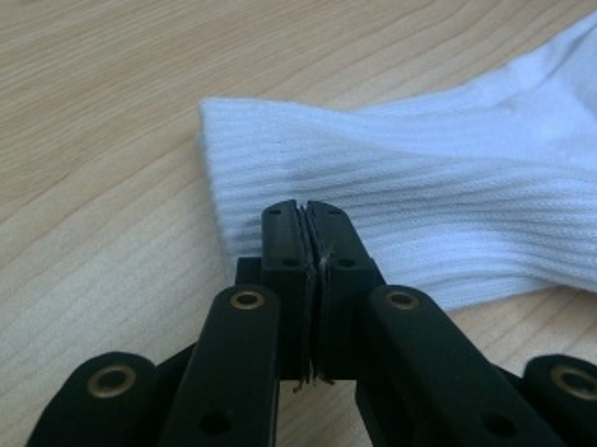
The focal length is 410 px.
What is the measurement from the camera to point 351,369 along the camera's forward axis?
77 millimetres

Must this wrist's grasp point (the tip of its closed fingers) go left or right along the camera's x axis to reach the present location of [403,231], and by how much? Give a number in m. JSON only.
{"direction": "right", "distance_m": 0.028}

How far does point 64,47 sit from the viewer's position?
150 mm

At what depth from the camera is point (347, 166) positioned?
0.377 feet

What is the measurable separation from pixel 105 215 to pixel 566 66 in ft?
0.531

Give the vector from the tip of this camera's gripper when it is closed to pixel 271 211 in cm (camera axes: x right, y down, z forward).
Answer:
(-0.7, -0.9, -1.5)

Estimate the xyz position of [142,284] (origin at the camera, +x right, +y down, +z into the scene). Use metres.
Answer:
(-0.046, 0.018, 0.114)

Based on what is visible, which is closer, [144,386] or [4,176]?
[144,386]

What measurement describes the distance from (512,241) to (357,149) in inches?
1.85

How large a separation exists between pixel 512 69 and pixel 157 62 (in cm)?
12.9

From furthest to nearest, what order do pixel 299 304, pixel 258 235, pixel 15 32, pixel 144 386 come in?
pixel 15 32 > pixel 258 235 > pixel 299 304 > pixel 144 386

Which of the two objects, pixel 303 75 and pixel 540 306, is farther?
pixel 303 75

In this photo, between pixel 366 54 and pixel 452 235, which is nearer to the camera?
pixel 452 235

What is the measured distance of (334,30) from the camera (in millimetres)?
158

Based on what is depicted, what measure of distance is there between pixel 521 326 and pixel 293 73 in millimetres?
109

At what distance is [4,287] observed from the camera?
11.1 cm

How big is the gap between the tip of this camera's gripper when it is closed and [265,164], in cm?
2.5

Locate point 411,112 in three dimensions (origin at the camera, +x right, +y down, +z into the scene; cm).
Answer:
(3.5, -3.5, 13.1)

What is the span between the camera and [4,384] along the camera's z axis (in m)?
0.101

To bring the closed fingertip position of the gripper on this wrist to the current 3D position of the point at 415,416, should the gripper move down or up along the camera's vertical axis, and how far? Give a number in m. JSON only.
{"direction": "down", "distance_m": 0.019}

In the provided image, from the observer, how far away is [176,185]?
0.128m

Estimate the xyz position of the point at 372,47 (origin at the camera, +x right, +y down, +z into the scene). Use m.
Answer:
(0.027, -0.067, 0.155)

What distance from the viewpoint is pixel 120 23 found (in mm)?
156

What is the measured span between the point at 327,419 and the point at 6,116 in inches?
5.79

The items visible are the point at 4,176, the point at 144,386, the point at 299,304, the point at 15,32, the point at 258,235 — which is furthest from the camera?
the point at 15,32

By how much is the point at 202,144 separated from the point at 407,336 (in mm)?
91

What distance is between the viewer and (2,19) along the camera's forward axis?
0.508 feet
